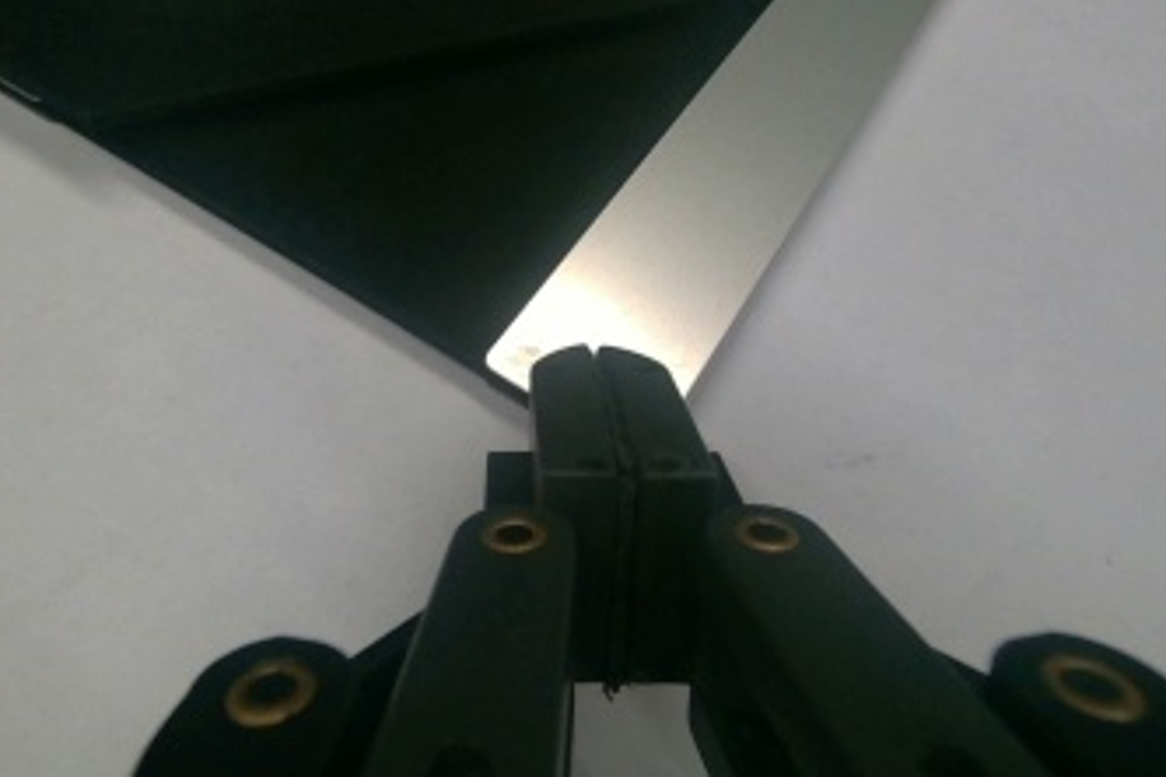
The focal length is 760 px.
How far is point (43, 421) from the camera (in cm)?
11.4
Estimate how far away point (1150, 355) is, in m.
0.127
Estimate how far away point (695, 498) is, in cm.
7.3
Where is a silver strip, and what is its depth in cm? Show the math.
Location: (737, 162)
Edge pixels: (684, 114), (804, 211)
Size in pixels = sqrt((804 - 684)**2 + (211 - 114)**2) = 154 px
Actual size ~ 2.9 cm
Depth = focal length * actual size / size in pixels = 760 * 2.9 / 154 = 14.3 cm
